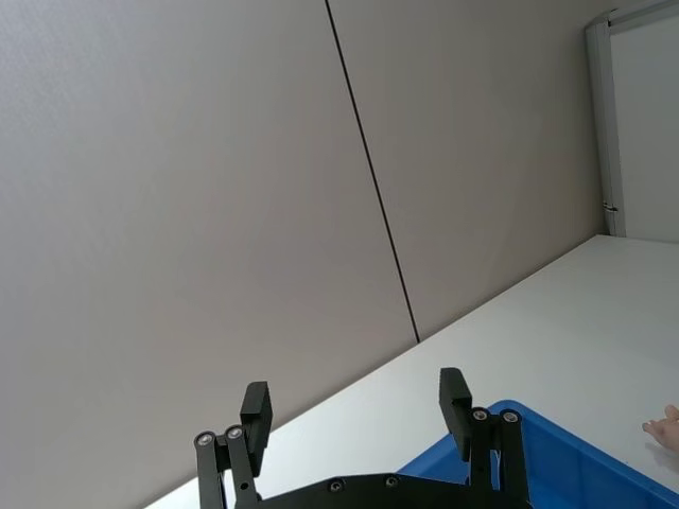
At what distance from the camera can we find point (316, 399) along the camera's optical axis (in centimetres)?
54.2

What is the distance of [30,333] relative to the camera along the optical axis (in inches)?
15.07

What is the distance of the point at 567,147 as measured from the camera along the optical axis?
68.7cm

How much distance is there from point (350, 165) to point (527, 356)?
12.57 inches

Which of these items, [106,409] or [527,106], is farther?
[527,106]

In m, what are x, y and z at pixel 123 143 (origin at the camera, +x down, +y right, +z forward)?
(-0.102, -0.212, 0.404)

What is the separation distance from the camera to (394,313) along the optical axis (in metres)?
0.584

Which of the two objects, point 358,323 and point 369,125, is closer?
point 369,125

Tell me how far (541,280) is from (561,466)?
39.8 cm

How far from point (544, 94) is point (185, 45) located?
52.6 cm

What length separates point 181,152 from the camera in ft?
1.410

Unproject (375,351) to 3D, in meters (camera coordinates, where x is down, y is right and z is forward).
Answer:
(0.143, 0.047, 0.578)

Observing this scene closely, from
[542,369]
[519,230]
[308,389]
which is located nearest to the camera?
[542,369]

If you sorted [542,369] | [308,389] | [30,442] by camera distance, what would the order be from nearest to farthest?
[30,442] < [542,369] < [308,389]

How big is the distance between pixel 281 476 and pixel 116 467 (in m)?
0.174

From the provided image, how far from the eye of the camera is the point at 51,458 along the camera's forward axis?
0.403 metres

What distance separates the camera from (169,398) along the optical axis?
1.482 ft

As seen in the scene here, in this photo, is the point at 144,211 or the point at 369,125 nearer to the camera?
the point at 144,211

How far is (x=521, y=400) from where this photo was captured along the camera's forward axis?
44.4 cm

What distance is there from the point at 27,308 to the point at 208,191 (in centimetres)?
19.8

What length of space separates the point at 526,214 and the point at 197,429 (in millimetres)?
567

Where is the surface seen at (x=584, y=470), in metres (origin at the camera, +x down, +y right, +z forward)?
(0.158, 0.172, 0.294)

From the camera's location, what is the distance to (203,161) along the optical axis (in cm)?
44.1
